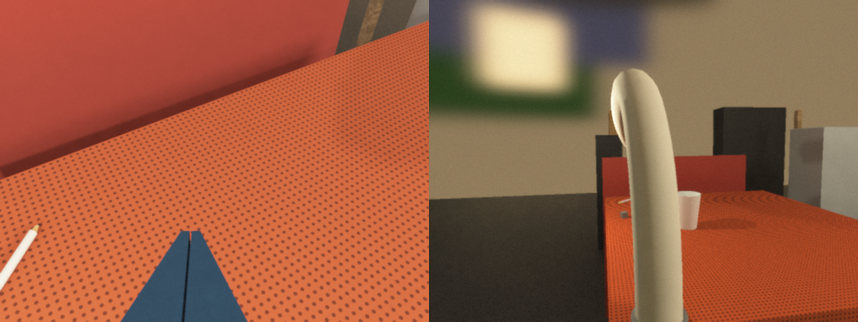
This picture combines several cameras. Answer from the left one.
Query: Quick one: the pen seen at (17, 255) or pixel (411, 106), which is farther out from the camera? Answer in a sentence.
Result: Of pixel (411, 106) and the pen seen at (17, 255), the one with the larger depth is pixel (411, 106).
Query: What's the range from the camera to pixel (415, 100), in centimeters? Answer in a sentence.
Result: From where the picture was taken, pixel (415, 100) is about 57.0 centimeters away.
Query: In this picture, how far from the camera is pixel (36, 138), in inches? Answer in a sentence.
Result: The depth of pixel (36, 138) is 27.1 inches.
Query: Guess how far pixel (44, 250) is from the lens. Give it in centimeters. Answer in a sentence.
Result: Pixel (44, 250) has a depth from the camera of 39.1 centimeters.
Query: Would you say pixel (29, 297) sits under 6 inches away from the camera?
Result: no
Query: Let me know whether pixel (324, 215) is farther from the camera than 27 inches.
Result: no
